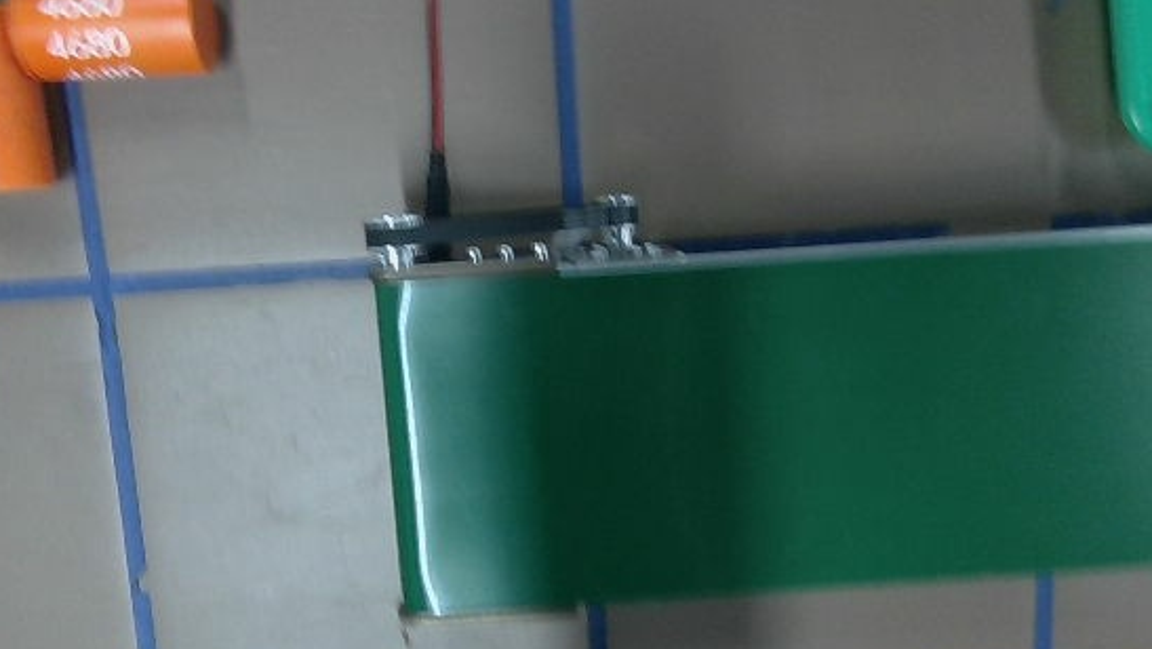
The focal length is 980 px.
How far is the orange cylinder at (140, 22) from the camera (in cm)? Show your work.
Physical span ≈ 8.6 cm
Endpoints: (10, 29), (218, 19)
Span in the image = sqrt((218 - 10)^2 + (29 - 19)^2) = 208 px
Depth = focal length * physical span / span in the image = 980 * 8.6 / 208 = 40.5 cm
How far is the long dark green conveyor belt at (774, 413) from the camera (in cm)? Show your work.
Physical span ≈ 13.9 cm
Endpoints: (765, 254), (785, 586)
Span in the image = sqrt((785 - 765)^2 + (586 - 254)^2) = 333 px
Depth = focal length * physical span / span in the image = 980 * 13.9 / 333 = 40.9 cm
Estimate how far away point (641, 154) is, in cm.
45.2
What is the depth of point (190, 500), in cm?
47.3
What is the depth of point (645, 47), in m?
0.445
